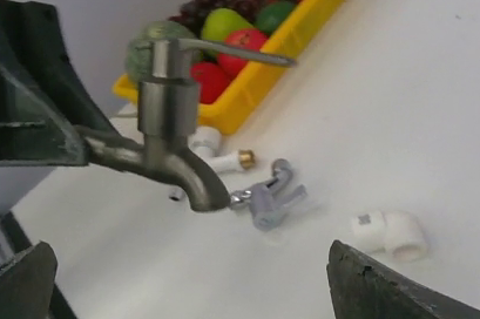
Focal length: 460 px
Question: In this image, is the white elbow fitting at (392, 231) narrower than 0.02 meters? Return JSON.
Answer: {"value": false}

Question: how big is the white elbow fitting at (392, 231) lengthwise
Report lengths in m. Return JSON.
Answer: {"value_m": 0.06}

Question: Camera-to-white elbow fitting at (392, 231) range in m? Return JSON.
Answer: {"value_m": 0.40}

